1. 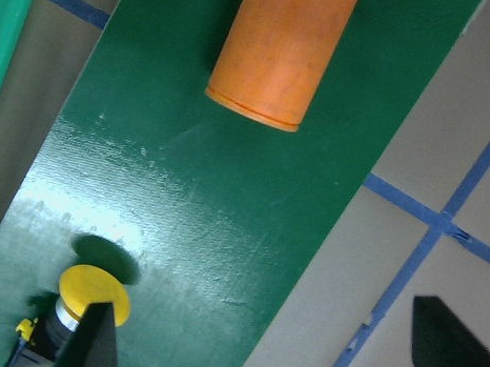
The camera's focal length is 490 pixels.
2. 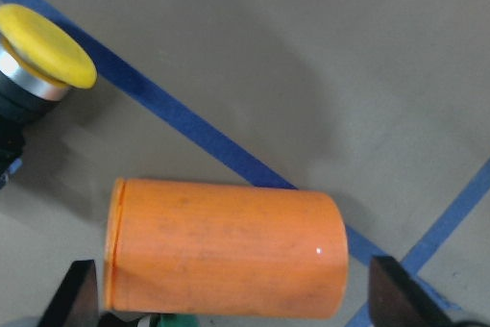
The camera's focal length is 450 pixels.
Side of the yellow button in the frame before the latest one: left.
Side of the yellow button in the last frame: left.
